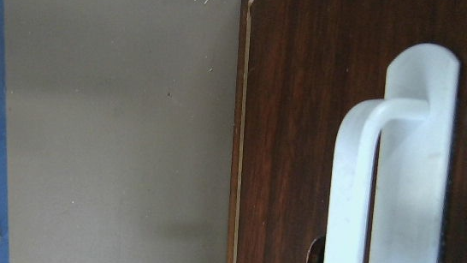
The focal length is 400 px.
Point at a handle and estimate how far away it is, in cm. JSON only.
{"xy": [410, 122], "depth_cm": 14.7}
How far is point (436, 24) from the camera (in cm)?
14.9
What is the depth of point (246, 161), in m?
0.282
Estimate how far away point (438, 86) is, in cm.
14.1
